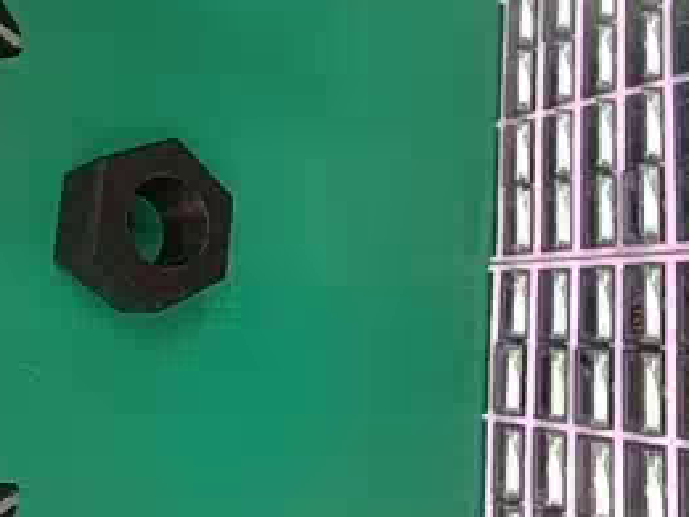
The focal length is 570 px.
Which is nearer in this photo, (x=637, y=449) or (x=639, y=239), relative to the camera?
(x=637, y=449)

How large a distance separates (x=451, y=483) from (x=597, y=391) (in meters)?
0.167

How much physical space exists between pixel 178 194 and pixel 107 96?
0.076 m

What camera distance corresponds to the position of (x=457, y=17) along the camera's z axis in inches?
25.03

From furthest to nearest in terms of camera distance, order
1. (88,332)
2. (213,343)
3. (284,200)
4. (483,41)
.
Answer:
(483,41) > (284,200) > (213,343) > (88,332)

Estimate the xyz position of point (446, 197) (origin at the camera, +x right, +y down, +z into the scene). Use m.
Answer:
(0.103, -0.063, 0.602)

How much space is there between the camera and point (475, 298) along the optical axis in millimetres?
633

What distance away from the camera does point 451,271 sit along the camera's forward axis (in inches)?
23.78

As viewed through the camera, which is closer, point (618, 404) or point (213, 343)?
point (213, 343)

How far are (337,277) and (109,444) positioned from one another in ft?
0.732

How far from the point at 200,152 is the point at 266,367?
0.161 metres

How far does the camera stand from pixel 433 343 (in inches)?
22.50

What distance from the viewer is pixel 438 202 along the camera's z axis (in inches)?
23.28

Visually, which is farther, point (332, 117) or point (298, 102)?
point (332, 117)

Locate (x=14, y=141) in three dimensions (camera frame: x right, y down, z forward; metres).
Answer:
(-0.177, -0.063, 0.293)

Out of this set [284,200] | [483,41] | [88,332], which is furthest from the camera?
[483,41]

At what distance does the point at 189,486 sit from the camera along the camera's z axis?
1.196 feet

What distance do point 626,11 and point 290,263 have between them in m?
0.446

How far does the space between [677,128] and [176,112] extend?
1.497ft

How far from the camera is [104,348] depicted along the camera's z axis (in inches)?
12.82

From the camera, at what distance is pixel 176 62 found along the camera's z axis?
37.0 cm

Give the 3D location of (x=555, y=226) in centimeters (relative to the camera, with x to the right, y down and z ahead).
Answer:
(21.7, -3.3, 61.6)

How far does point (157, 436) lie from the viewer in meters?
0.349
